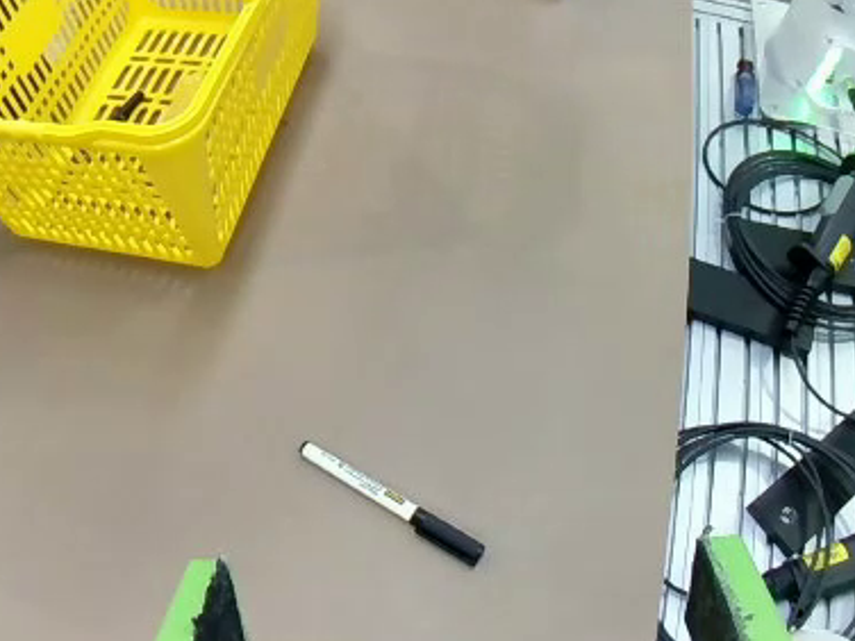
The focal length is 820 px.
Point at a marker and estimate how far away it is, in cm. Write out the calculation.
Pixel: (430, 528)
Endpoints: (300, 449), (478, 555)
Apparent span = √((478 − 300)² + (555 − 449)²) = 207 px
Actual span ≈ 13.5 cm
Depth = focal length × actual span ÷ apparent span = 820 × 13.5 ÷ 207 = 53.5 cm
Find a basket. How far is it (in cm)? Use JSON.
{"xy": [103, 80], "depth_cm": 70.5}
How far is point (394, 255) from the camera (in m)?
0.620
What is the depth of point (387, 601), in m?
0.488
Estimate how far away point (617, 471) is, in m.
0.533
